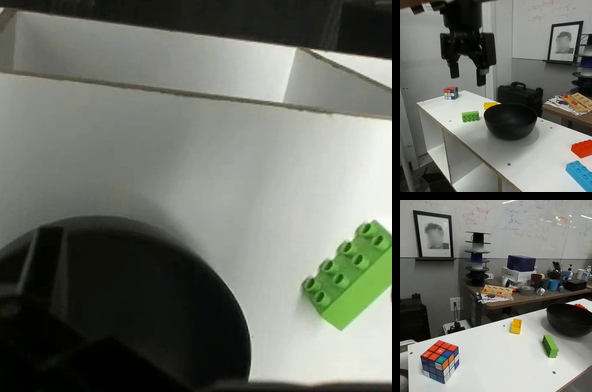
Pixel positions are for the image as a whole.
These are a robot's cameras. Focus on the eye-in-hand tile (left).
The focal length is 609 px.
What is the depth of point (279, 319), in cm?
43.2
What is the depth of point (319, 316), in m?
0.43
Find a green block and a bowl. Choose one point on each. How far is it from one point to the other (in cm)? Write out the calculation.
Green block: at (352, 272), depth ≈ 42.0 cm
Bowl: at (164, 289), depth ≈ 35.1 cm
Offset across the image ≈ 13.4 cm
Depth offset = 42.0 − 35.1 = 6.9 cm
Distance = √(offset across the image² + depth offset²) = √(13.4² + 6.9²) = 15.1 cm
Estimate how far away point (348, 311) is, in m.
0.42
